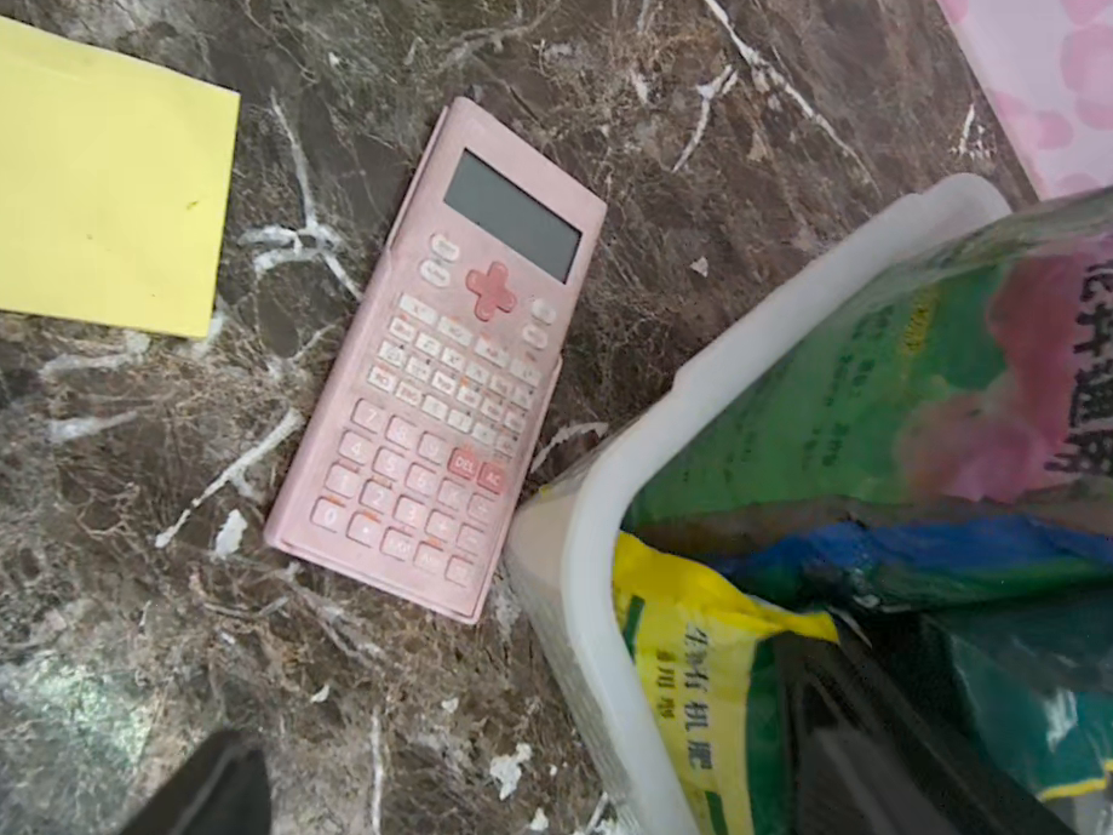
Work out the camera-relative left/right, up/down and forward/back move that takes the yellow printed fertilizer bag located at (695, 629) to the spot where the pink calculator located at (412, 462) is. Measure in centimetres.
left: 8.4cm, up: 3.1cm, forward: 6.0cm
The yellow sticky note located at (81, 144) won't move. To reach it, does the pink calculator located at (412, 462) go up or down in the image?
up
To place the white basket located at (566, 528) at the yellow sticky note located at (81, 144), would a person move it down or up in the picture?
up
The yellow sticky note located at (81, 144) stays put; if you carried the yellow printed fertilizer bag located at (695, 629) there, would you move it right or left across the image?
left
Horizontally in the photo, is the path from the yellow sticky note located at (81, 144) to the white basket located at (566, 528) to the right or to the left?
right
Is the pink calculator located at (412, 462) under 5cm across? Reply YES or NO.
NO
